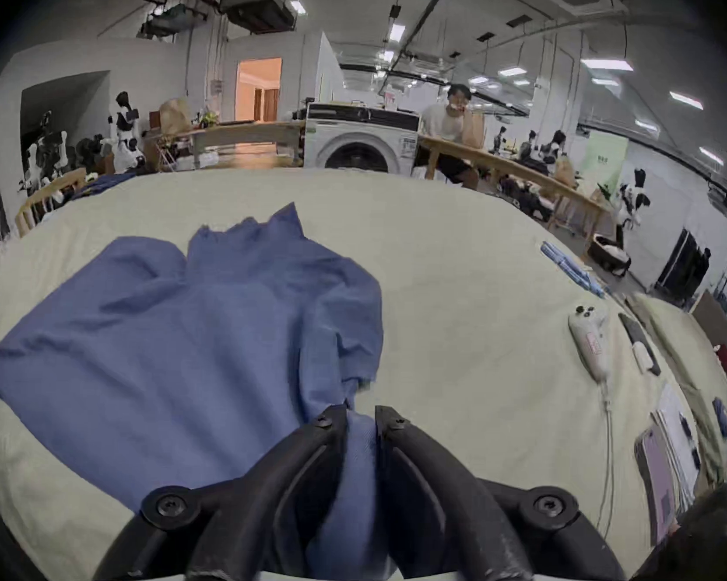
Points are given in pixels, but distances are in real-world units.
Going straight from the spot at x=308, y=100 to the spot at x=253, y=439 covers 2.9 m.
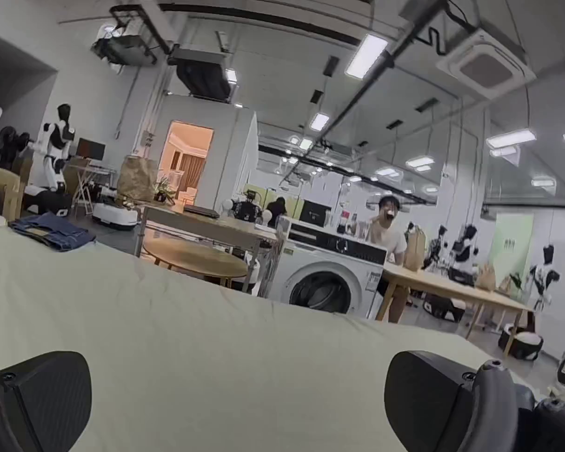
Going straight from the spot at x=170, y=2 to the spot at x=277, y=277 covers 4.4 m.
